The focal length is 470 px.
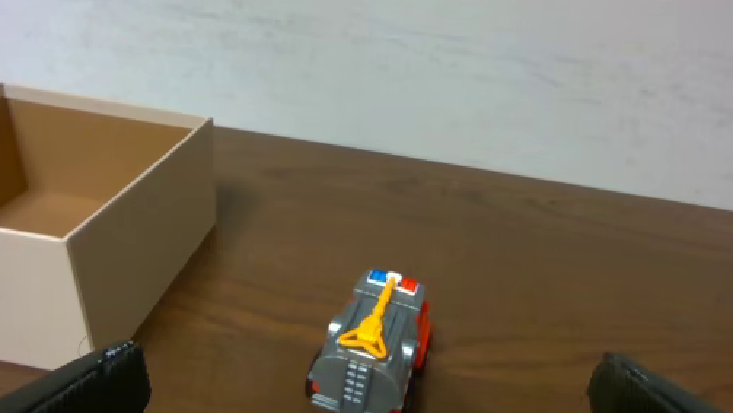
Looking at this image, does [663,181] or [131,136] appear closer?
[131,136]

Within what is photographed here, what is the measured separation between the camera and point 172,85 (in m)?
0.60

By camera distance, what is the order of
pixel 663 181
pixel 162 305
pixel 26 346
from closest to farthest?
pixel 26 346 < pixel 162 305 < pixel 663 181

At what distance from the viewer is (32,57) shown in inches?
24.01

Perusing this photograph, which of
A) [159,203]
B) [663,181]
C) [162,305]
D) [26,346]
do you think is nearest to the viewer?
[26,346]

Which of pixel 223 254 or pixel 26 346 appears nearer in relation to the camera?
pixel 26 346

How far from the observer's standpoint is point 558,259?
1.490ft

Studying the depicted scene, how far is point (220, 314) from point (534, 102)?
0.42 m

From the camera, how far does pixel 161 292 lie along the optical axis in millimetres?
343

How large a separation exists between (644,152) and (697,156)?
2.38 inches

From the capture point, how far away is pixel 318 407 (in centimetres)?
28.1

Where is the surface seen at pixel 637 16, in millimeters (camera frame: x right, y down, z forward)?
(285, -200, 497)

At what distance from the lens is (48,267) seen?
23.6cm

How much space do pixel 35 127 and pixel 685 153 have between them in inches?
26.96

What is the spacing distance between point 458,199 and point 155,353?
349 mm

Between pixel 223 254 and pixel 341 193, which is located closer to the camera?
pixel 223 254

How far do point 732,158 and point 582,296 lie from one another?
32.1 centimetres

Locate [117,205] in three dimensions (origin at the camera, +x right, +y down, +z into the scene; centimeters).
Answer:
(-14.1, -0.1, 26.5)

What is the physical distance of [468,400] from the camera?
0.30 meters

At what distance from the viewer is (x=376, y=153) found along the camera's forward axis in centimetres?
61.3

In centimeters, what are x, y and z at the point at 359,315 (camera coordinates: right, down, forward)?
(-0.4, 5.9, 25.6)

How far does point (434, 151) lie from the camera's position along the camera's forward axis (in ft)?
1.98

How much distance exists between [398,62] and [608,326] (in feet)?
1.16
